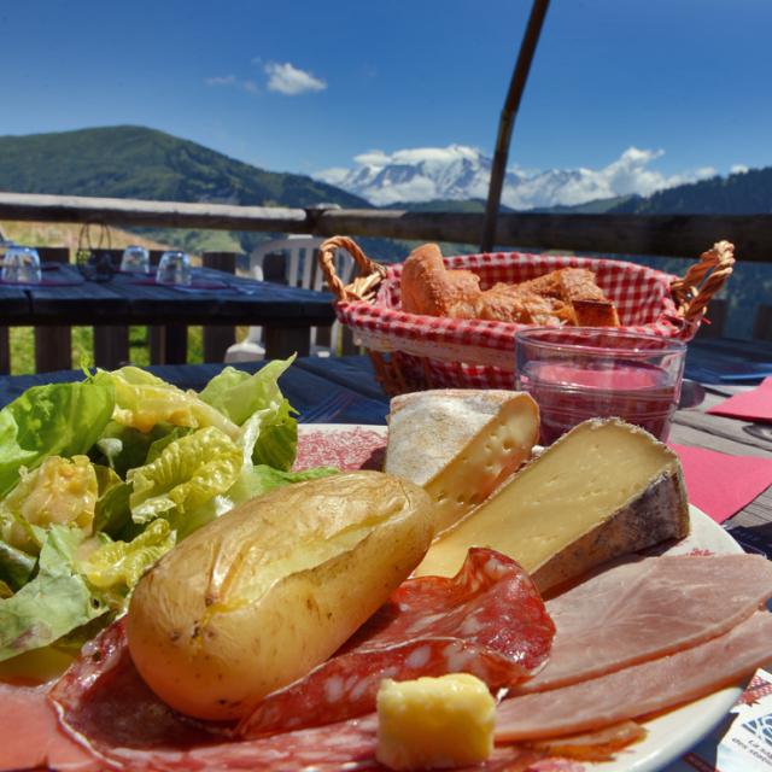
- If I'm looking through this camera, how far away is the baked potato? [mm]
- 342 millimetres.
- How far into the scene is point column 285, row 526, counting from the camera? [mm]
- 365 millimetres.
- What's the camera depth reading for point column 191, row 444? [mm]
- 480 millimetres.
- What is the depth value of point column 153, row 415? [mm]
- 504 millimetres.
- the depth at point column 293, row 598? [mm]
- 344 millimetres.
- how far is it the baked potato at pixel column 273, row 588 to point column 285, row 526
[mm]
- 28 millimetres.
